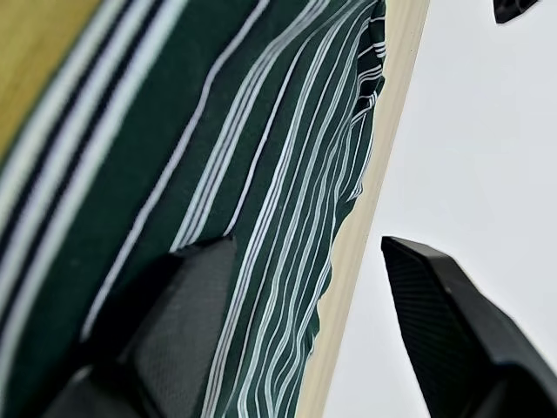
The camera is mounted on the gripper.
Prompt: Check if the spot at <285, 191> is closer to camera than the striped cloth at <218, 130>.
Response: no

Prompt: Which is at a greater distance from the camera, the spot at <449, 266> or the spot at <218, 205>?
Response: the spot at <218, 205>

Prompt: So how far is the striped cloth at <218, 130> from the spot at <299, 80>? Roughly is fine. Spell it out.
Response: six centimetres

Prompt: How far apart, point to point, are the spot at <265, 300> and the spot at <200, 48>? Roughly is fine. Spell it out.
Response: thirteen centimetres

